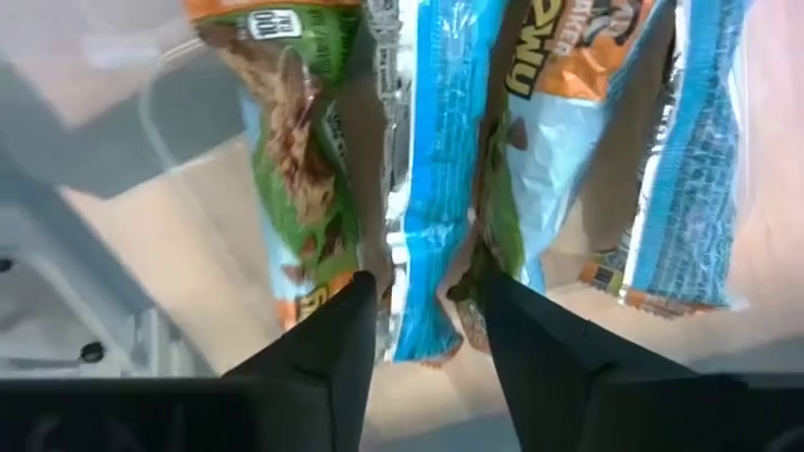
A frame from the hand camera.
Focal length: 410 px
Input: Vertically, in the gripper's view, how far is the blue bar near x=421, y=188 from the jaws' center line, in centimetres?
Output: Around 3.0 centimetres up, I think.
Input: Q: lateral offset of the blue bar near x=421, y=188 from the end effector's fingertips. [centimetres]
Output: For the blue bar near x=421, y=188: 0.5 centimetres left.
